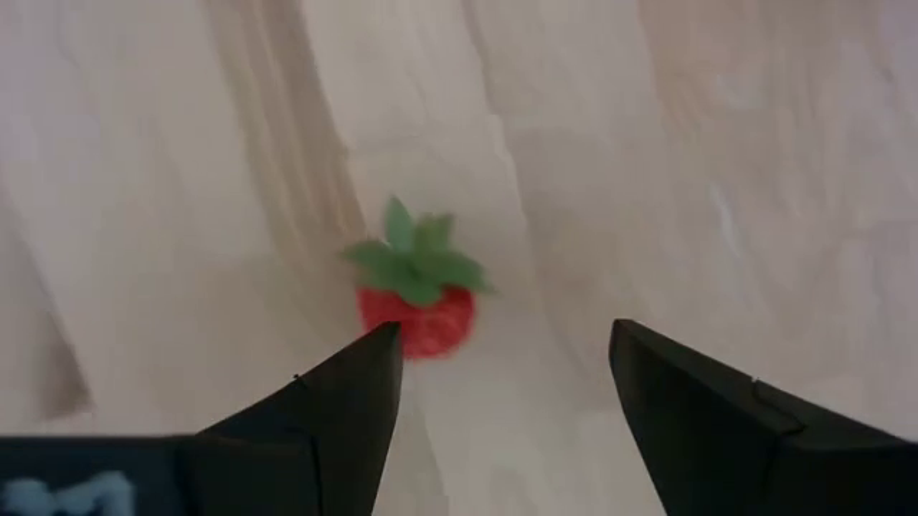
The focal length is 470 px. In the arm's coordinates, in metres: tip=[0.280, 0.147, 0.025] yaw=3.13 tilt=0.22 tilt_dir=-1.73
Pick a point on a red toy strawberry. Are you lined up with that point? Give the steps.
Red toy strawberry: pixel (418, 293)
Going straight down, the gripper lands at: (492, 306)
Offset right in the picture ≈ -0.021 m
Offset up in the picture ≈ 0.010 m
Picture right, in the arm's axes = (cos(yaw), sin(yaw)) = (cos(3.13), sin(3.13)) = (-1.000, 0.012)
Picture up, in the arm's axes = (-sin(yaw), cos(yaw)) = (-0.012, -1.000)
Move = offset right × picture right + offset up × picture up = -0.021 × (-1.000, 0.012) + 0.010 × (-0.012, -1.000) = (0.021, -0.010) m
New position = tip + move = (0.280, 0.147) + (0.021, -0.010) = (0.301, 0.137) m
Length of the move = √(0.021² + (-0.010)²) = 0.023 m
Lined up (within 0.02 m)? 0.023 ≥ 0.02, so no
